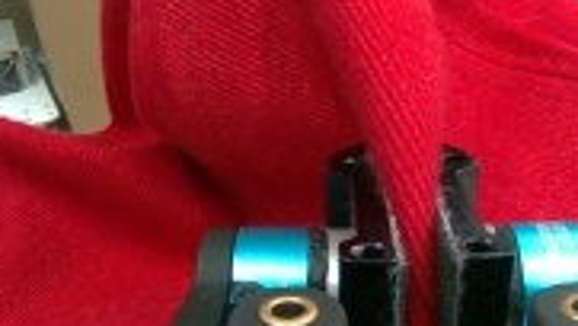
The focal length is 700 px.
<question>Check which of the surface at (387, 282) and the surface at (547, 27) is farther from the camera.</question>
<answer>The surface at (547, 27).</answer>
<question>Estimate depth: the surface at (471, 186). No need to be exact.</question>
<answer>Approximately 10 cm.</answer>
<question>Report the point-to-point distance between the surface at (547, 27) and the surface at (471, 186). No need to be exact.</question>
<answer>Approximately 8 cm.</answer>
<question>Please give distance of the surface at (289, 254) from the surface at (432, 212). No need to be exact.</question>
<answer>Approximately 2 cm.</answer>
